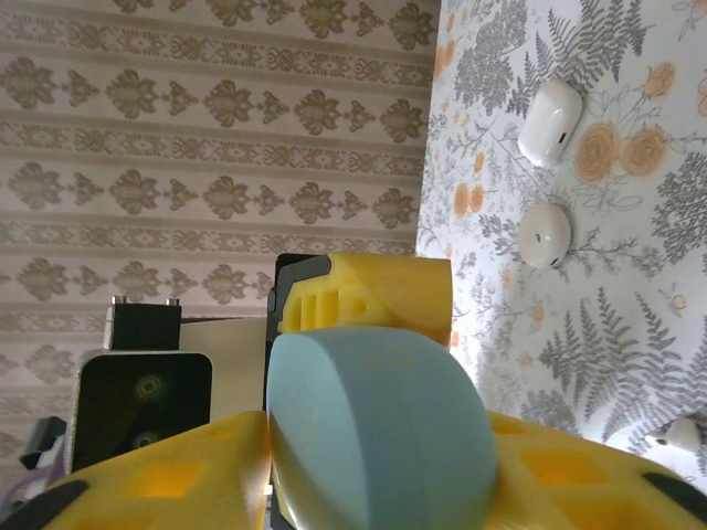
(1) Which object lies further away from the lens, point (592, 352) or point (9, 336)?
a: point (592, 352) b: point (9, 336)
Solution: b
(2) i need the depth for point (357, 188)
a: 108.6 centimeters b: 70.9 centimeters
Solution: b
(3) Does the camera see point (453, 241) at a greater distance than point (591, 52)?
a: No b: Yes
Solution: b
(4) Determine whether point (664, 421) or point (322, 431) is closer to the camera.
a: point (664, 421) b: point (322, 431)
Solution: b
